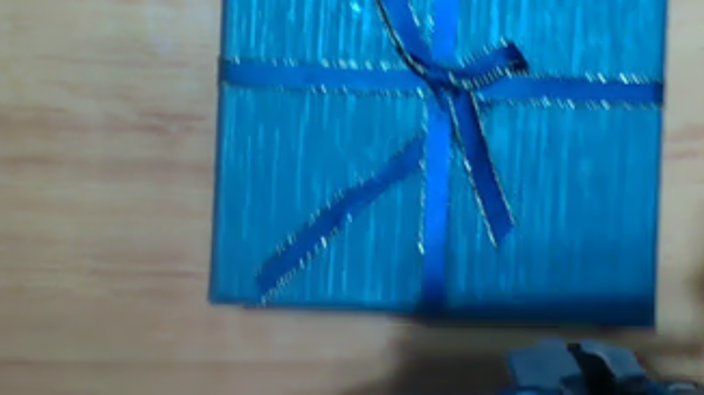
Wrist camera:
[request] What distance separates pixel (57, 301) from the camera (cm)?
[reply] 41.6 centimeters.
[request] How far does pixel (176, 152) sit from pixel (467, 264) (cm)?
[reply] Close to 14.4 centimeters.
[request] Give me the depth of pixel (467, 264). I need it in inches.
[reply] Looks like 13.0 inches.
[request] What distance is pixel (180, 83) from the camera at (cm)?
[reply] About 40.8 centimeters.
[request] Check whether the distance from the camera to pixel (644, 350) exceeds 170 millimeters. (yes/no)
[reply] yes
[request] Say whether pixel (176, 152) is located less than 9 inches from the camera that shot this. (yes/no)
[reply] no
